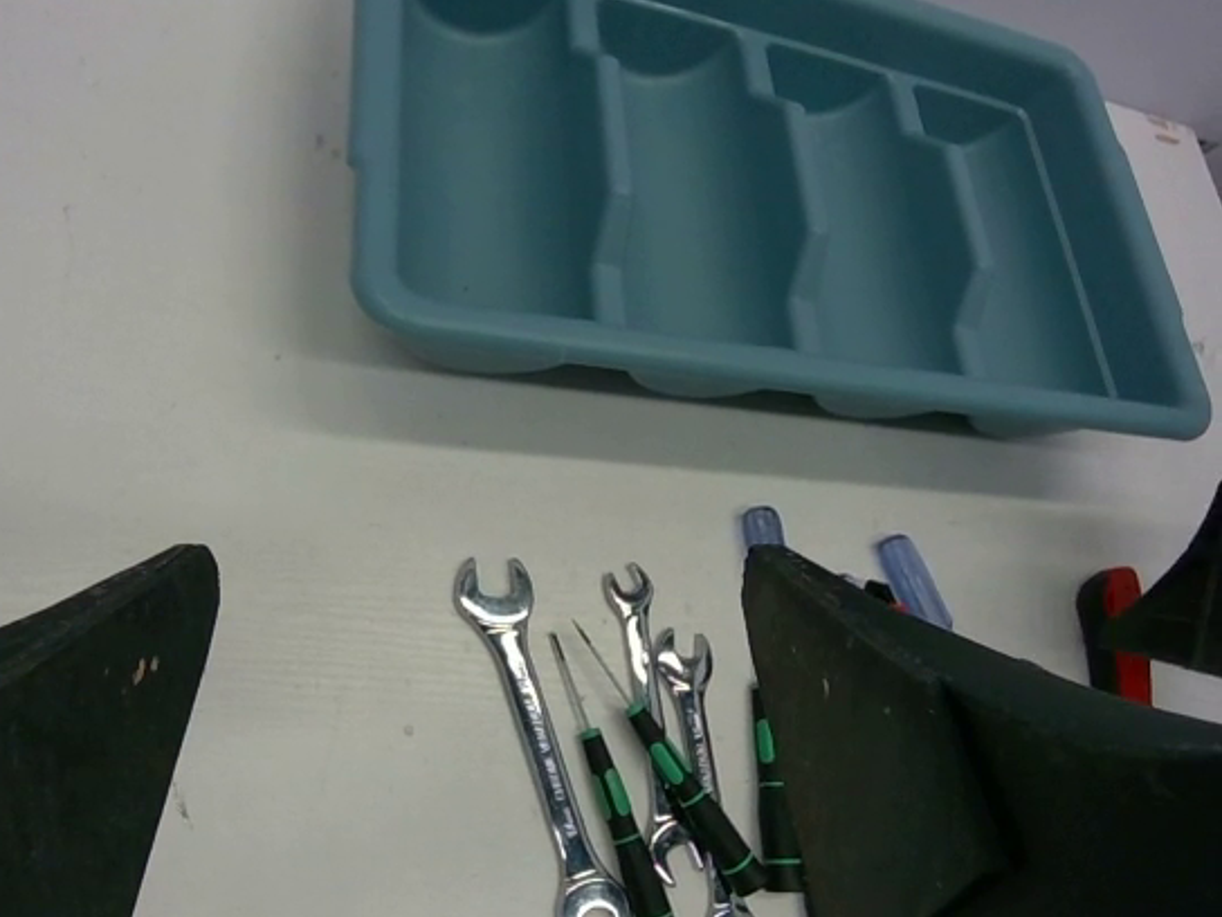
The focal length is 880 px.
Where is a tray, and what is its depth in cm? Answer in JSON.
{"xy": [663, 151], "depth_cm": 54.8}
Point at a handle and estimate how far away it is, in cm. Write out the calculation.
Position in the image: (782, 870)
Endpoints: (750, 703), (787, 890)
Size in the image = √((787 - 750)² + (890 - 703)²) = 191 px
Actual size ≈ 8.7 cm
Distance = focal length × actual size / size in the image = 880 × 8.7 / 191 = 40.1 cm
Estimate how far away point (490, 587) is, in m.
0.420
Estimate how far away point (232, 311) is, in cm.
42.6
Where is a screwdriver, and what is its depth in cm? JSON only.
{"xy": [701, 814], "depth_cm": 39.8}
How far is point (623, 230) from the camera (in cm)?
44.7
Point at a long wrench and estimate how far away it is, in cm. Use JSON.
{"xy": [497, 616], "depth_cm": 41.2}
